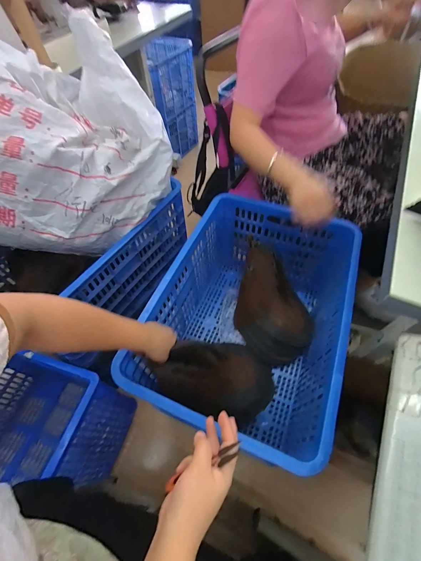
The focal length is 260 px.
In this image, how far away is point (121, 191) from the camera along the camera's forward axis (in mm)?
652

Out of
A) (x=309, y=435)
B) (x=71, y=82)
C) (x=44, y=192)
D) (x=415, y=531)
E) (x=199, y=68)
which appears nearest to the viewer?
(x=415, y=531)

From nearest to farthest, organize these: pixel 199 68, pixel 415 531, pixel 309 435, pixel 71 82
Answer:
pixel 415 531 → pixel 309 435 → pixel 199 68 → pixel 71 82

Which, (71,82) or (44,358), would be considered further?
(71,82)

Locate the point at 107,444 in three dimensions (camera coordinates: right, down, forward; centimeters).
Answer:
(-32.4, 51.8, 80.9)

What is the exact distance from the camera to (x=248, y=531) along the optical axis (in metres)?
0.752

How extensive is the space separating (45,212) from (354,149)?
89.0 cm

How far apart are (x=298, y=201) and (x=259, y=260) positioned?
0.743 feet

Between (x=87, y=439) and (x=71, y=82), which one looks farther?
(x=71, y=82)

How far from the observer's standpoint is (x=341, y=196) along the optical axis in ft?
2.392

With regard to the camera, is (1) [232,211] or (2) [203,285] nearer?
(1) [232,211]

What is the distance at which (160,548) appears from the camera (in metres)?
0.257

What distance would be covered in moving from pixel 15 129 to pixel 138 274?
44.3cm

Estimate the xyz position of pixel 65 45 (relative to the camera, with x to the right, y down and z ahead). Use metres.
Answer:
(-0.516, -0.833, 0.911)

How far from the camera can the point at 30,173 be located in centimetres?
53.0

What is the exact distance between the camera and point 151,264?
33.24 inches

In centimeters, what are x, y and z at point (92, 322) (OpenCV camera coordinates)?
(-17.6, 6.2, 38.4)

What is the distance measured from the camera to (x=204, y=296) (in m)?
0.870

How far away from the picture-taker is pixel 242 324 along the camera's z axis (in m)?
0.800

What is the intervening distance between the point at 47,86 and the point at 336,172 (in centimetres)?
76.7

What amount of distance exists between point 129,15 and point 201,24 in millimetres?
1322

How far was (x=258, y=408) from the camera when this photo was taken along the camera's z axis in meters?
0.665

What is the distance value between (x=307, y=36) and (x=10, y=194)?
0.714 meters
